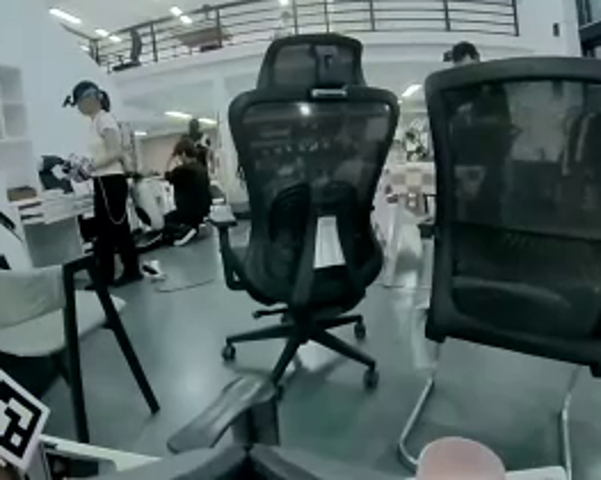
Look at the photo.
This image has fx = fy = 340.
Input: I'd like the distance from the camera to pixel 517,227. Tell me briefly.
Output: The z-distance from the camera to pixel 517,227 is 0.68 metres.
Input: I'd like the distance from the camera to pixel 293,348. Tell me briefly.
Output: The z-distance from the camera to pixel 293,348 is 1.28 metres.
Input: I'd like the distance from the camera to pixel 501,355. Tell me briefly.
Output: The z-distance from the camera to pixel 501,355 is 1.36 metres.
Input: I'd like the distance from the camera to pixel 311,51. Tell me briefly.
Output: The z-distance from the camera to pixel 311,51 is 0.91 metres.
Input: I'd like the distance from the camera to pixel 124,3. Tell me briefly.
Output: The z-distance from the camera to pixel 124,3 is 4.84 metres.
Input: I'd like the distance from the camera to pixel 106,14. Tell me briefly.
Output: The z-distance from the camera to pixel 106,14 is 4.85 metres.
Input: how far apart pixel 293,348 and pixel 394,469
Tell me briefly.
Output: Pixel 394,469 lies at a distance from pixel 293,348 of about 0.58 metres.
